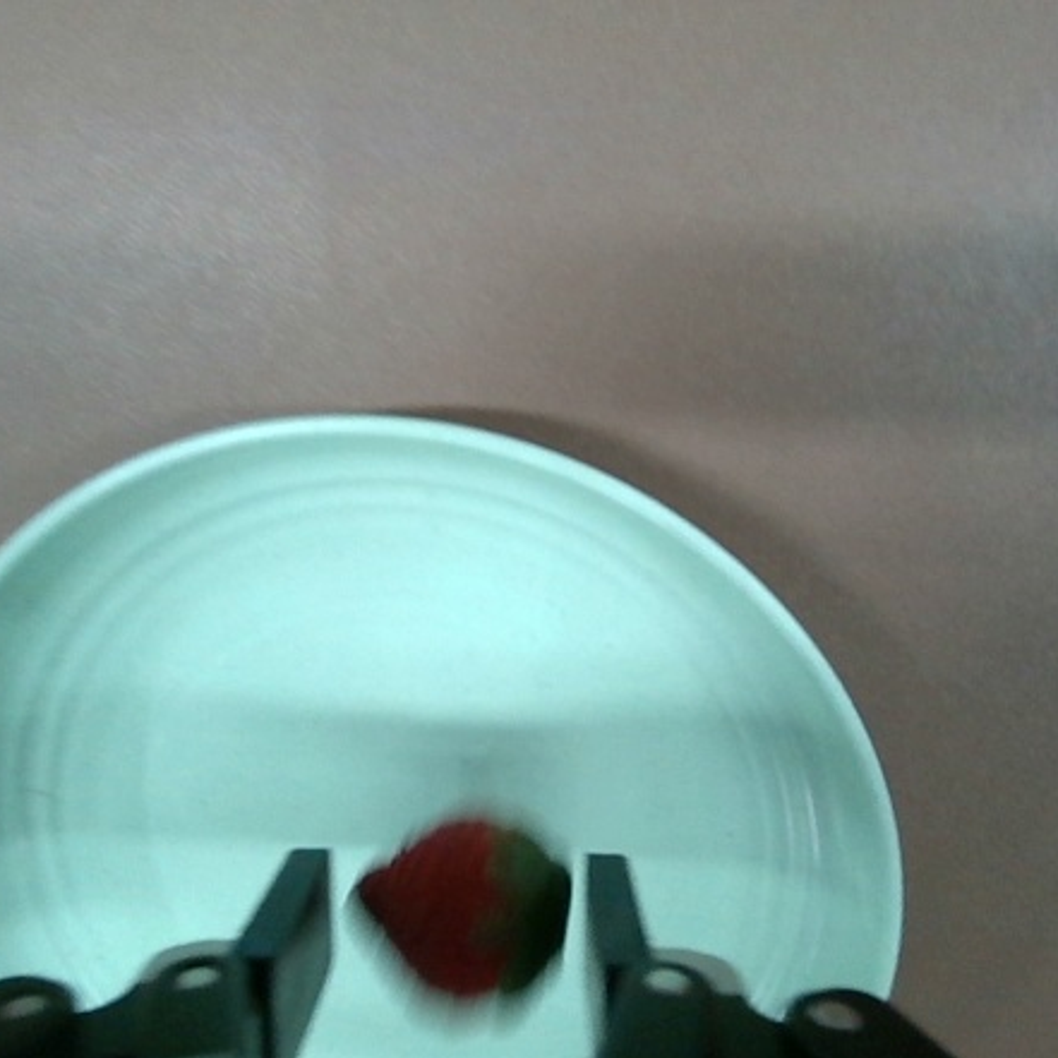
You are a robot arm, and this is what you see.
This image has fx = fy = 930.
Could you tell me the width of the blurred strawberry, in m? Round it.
0.03 m.
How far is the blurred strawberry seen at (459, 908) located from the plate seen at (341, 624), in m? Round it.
0.06 m.
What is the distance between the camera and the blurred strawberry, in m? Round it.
0.16 m.
